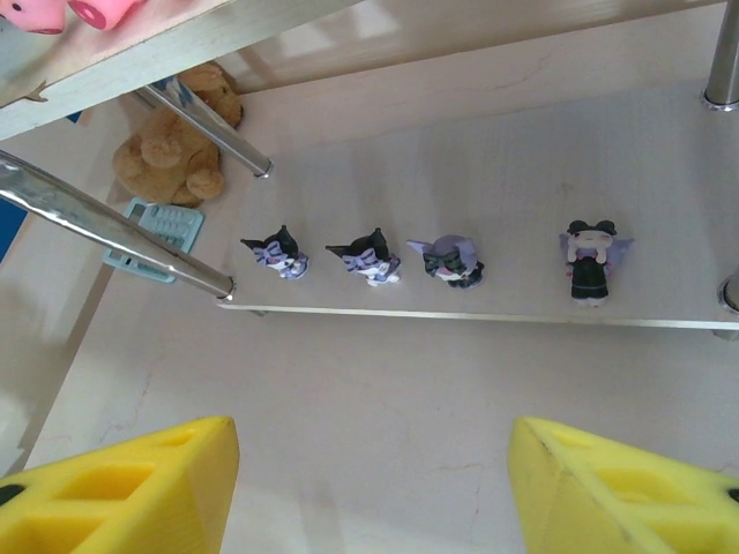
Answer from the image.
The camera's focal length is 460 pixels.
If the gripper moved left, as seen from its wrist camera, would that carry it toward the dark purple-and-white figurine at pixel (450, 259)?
no
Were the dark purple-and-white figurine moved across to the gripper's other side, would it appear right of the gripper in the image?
no
